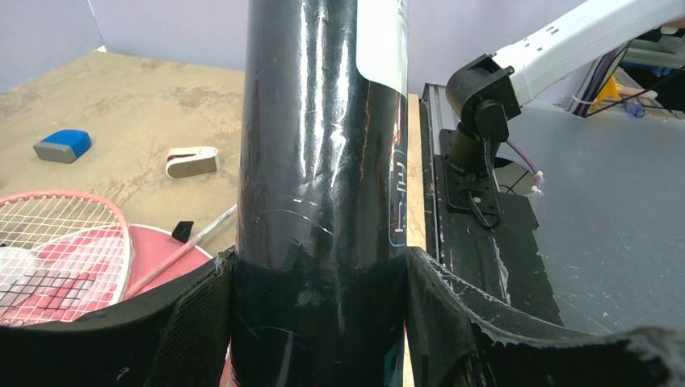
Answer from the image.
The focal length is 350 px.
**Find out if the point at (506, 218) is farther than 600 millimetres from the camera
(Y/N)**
N

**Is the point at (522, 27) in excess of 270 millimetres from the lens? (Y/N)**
Y

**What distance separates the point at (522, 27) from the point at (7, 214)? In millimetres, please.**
about 829 millimetres

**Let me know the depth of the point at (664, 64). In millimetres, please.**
about 980 millimetres

